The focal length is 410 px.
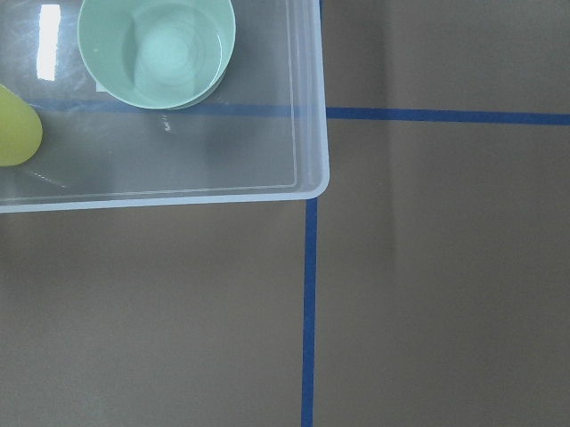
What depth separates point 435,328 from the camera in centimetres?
35.7

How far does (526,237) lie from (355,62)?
0.698ft

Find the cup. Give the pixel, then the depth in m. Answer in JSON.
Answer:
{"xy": [16, 124], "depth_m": 0.313}

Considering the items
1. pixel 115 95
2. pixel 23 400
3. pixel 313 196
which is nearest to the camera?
pixel 313 196

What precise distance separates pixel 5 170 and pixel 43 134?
0.044 m

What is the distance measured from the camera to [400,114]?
359 mm

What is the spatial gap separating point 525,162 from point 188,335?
32.7cm

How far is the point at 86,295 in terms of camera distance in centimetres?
35.1

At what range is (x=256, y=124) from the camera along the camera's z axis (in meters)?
0.356

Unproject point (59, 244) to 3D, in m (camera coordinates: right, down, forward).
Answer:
(-0.192, 0.024, 0.351)

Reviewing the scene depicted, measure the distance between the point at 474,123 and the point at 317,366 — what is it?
250mm

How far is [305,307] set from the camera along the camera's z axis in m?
0.355

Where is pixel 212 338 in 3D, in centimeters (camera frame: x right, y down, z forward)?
(-6.2, 10.5, 35.3)

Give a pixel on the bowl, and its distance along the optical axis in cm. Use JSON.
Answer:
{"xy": [157, 48], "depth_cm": 35.4}

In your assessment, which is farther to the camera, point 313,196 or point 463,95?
point 463,95

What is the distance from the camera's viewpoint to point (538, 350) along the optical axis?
0.359 m

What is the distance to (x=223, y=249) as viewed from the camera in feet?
1.162

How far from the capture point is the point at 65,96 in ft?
1.162

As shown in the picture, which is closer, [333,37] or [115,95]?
[115,95]
